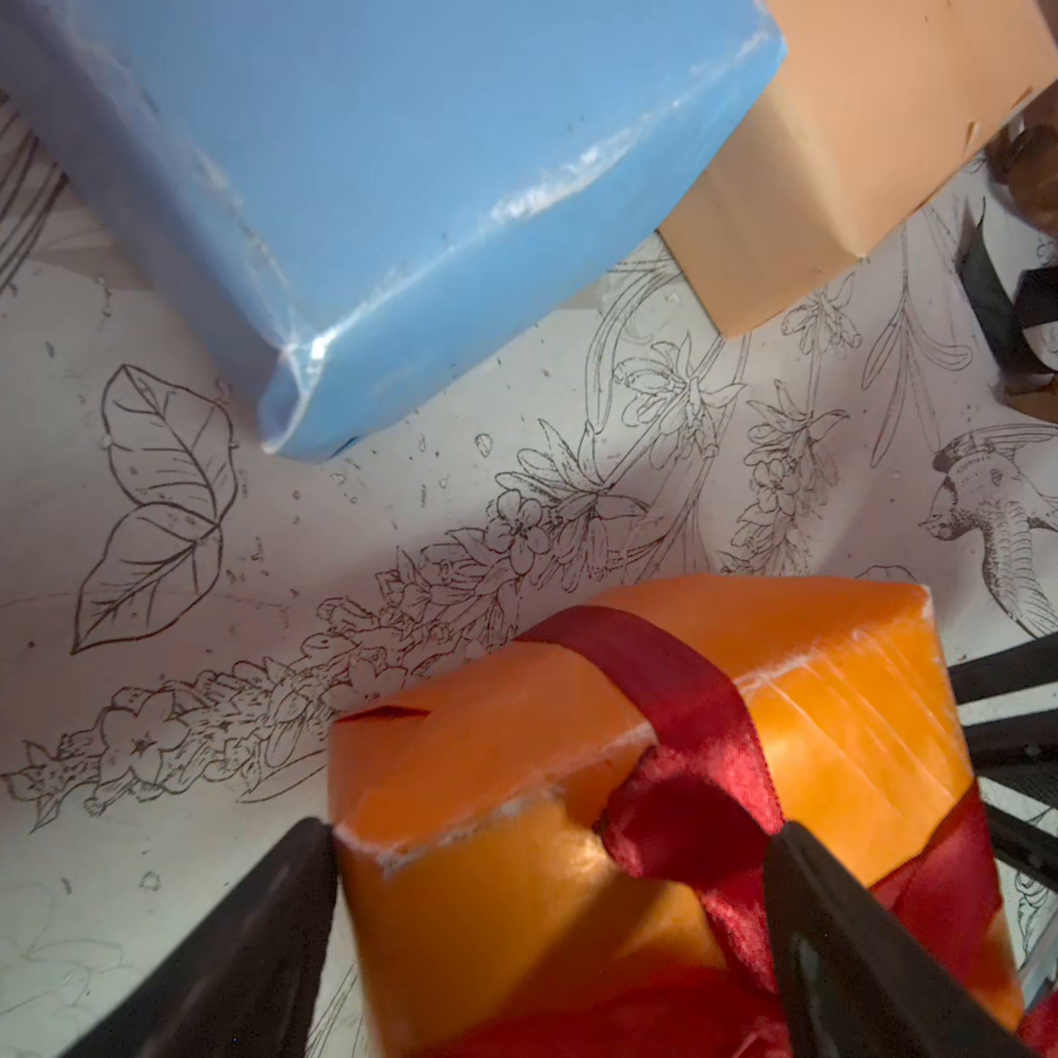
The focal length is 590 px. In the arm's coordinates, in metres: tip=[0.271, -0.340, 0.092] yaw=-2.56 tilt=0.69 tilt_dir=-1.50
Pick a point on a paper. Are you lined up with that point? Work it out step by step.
Paper: pixel (11, 802)
Where the gripper would land, going straight down: (549, 849)
Offset right in the image ~ -0.100 m
Offset up in the image ~ -0.004 m
Image right, in the arm's axes = (cos(yaw), sin(yaw)) = (cos(-2.56), sin(-2.56)) = (-0.836, -0.549)
Image up, in the arm's axes = (-sin(yaw), cos(yaw)) = (0.549, -0.836)
Move = offset right * image right + offset up * image up = -0.100 * (-0.836, -0.549) + (-0.004) * (0.549, -0.836) = (0.081, 0.058) m
Target = tip + move = (0.271, -0.340) + (0.081, 0.058) = (0.352, -0.282) m
Distance to move = sqrt(0.081**2 + 0.058**2) = 0.100 m
Lined up (within 0.02 m)? 0.100 >= 0.02, so no
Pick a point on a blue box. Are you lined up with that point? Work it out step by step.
Blue box: pixel (368, 178)
Where the gripper would land, going straight down: (549, 849)
Offset right in the image ~ -0.032 m
Offset up in the image ~ 0.101 m
Image right, in the arm's axes = (cos(yaw), sin(yaw)) = (cos(-2.56), sin(-2.56)) = (-0.836, -0.549)
Image up, in the arm's axes = (-sin(yaw), cos(yaw)) = (0.549, -0.836)
Move = offset right * image right + offset up * image up = -0.032 * (-0.836, -0.549) + 0.101 * (0.549, -0.836) = (0.082, -0.067) m
Target = tip + move = (0.271, -0.340) + (0.082, -0.067) = (0.353, -0.407) m
Distance to move = sqrt(0.082**2 + (-0.067)**2) = 0.106 m
Lined up (within 0.02 m)? 0.106 >= 0.02, so no
